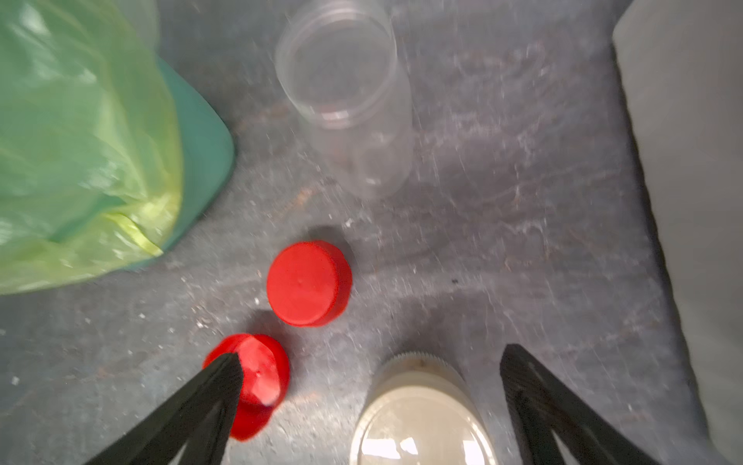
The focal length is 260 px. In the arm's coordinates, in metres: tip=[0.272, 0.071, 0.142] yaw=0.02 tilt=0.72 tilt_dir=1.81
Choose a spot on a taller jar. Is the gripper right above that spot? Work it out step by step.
Taller jar: at (372, 118)
Where the gripper would land: (395, 327)
Offset right in the picture ≈ -0.001 m
Offset up in the picture ≈ 0.110 m
Picture right, in the arm's axes = (cos(yaw), sin(yaw)) = (cos(0.02), sin(0.02)) = (1.000, 0.020)
Picture up, in the arm's axes = (-sin(yaw), cos(yaw)) = (-0.020, 1.000)
Move = offset right × picture right + offset up × picture up = -0.001 × (1.000, 0.020) + 0.110 × (-0.020, 1.000) = (-0.003, 0.110) m
New position = tip + move = (0.272, 0.071) + (-0.003, 0.110) = (0.269, 0.181) m
Length of the move = √((-0.003)² + 0.110²) = 0.110 m
Lined up (within 0.02 m)? 0.110 ≥ 0.02, so no
